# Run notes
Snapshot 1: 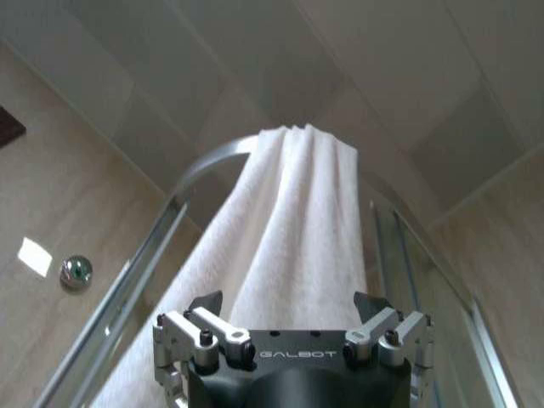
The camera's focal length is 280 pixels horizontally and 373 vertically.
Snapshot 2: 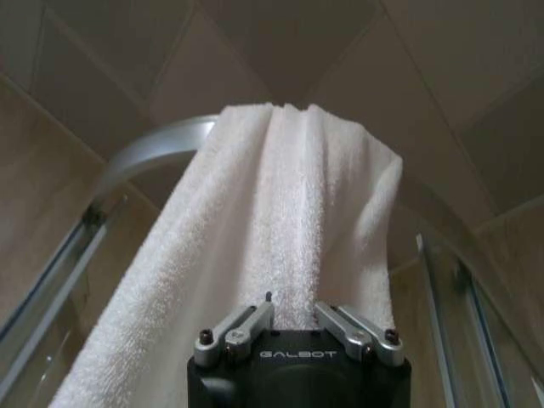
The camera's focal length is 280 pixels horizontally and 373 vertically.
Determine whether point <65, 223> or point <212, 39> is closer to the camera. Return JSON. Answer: {"estimate": "point <212, 39>"}
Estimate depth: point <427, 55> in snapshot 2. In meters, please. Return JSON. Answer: {"estimate_m": 0.610}
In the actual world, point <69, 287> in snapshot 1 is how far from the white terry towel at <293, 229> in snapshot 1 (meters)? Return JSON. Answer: {"estimate_m": 0.889}
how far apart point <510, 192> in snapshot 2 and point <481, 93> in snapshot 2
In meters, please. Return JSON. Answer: {"estimate_m": 0.267}
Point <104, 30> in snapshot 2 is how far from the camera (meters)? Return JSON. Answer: {"estimate_m": 0.710}
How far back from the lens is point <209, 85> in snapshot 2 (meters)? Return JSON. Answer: {"estimate_m": 0.740}
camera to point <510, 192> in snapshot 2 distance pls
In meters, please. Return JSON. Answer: {"estimate_m": 0.753}
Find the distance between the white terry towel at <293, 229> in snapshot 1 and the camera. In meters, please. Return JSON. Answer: {"estimate_m": 0.401}
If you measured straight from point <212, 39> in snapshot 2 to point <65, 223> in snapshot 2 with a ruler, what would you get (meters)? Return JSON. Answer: {"estimate_m": 0.617}
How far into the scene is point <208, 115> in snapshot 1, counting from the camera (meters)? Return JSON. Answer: {"estimate_m": 1.110}
